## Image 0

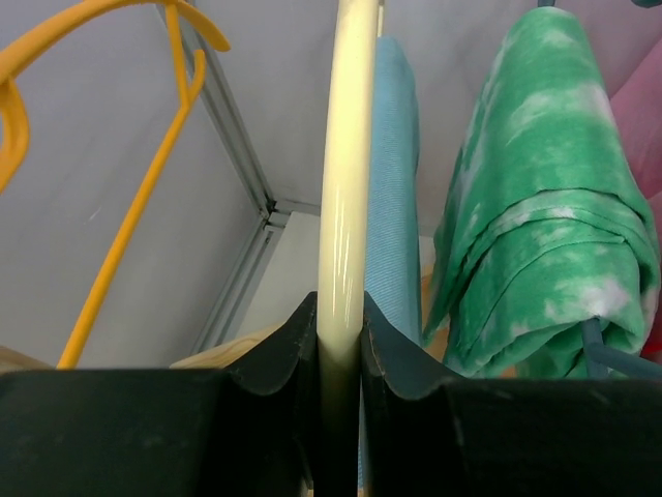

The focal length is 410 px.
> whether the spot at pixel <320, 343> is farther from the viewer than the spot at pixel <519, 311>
no
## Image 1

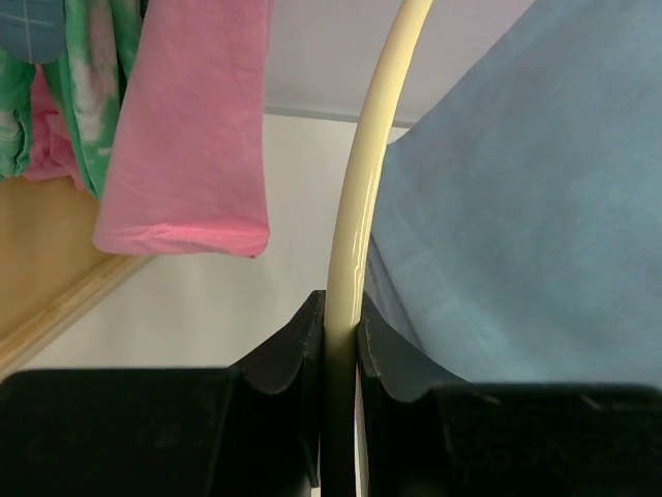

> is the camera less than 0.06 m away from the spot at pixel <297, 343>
no
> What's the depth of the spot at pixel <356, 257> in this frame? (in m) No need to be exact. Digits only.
0.11
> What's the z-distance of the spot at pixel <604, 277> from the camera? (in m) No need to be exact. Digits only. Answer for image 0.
0.16
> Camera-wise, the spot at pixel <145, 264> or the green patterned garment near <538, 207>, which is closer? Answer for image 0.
green patterned garment near <538, 207>
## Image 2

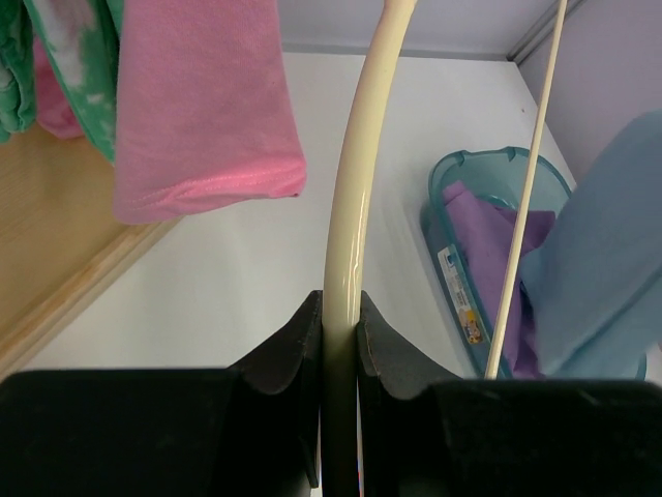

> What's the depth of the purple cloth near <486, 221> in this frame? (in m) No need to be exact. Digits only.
0.50
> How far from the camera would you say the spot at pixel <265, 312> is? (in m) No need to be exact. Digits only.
0.47
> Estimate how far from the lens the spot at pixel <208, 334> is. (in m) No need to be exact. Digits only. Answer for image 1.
0.48
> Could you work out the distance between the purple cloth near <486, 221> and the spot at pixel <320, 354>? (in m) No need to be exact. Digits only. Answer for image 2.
0.44
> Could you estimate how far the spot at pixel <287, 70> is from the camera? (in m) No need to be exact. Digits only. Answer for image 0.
0.50
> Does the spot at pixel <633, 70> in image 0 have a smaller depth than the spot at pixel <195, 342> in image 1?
yes
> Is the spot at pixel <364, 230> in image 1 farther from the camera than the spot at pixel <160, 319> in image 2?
no
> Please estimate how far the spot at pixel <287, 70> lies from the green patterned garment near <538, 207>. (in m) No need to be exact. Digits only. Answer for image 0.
0.41
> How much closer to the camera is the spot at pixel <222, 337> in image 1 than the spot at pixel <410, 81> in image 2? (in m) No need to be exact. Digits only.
0.21
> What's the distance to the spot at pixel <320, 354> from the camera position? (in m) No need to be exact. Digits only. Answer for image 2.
0.11
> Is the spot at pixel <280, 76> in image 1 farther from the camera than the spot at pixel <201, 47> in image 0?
yes
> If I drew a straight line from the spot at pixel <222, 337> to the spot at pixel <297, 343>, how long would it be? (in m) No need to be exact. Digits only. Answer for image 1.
0.42
